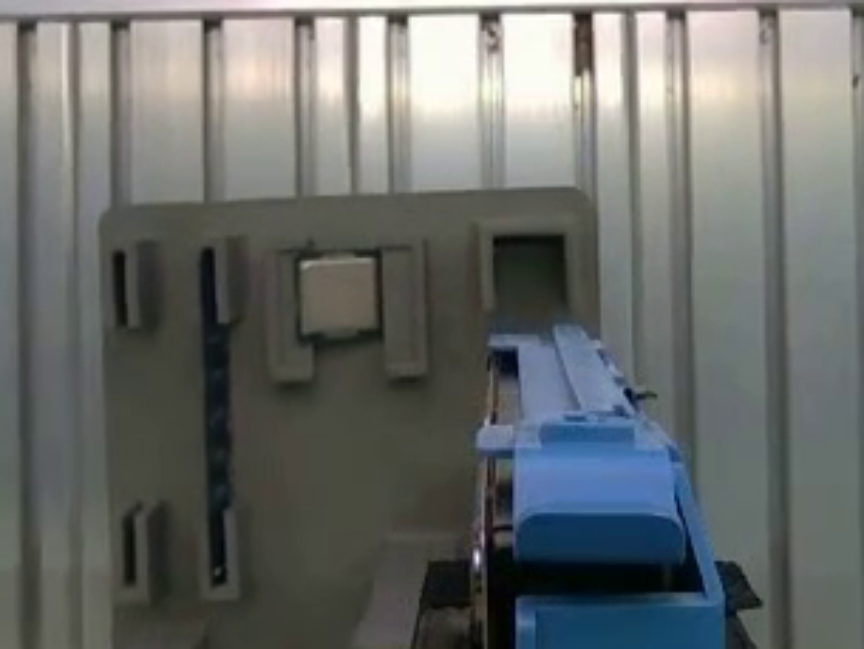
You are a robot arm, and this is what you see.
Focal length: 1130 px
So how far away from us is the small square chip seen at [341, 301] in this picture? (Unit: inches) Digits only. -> 18.2
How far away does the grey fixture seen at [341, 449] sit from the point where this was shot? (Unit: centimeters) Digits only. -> 46.9
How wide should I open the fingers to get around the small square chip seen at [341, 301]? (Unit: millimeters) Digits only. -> 32
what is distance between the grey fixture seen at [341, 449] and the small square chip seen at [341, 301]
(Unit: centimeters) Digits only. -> 6.3
